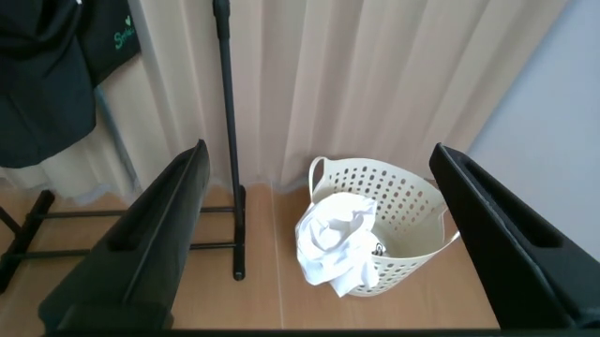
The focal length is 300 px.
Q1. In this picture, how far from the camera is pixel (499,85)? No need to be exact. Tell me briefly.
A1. Along the camera's viewing axis, pixel (499,85) is 1.07 m out.

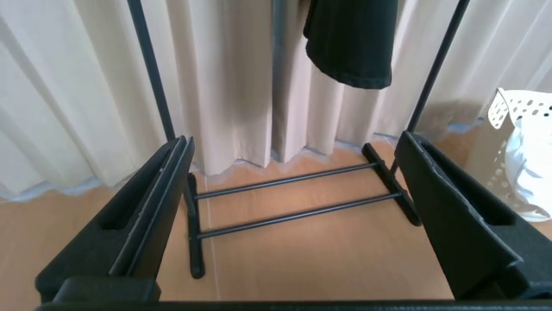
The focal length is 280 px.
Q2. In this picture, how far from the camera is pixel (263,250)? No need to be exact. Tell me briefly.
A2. Along the camera's viewing axis, pixel (263,250) is 0.90 m out.

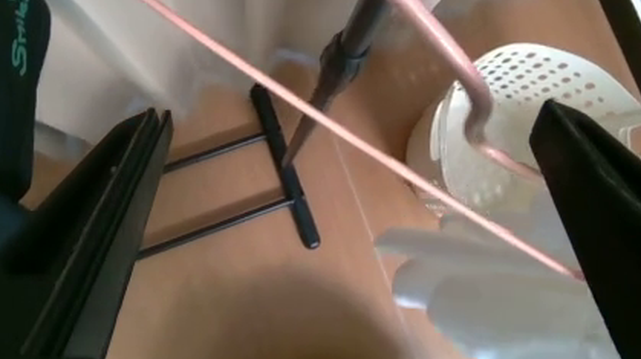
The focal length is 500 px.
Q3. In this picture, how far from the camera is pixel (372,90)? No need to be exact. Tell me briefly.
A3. Along the camera's viewing axis, pixel (372,90) is 1.24 m out.

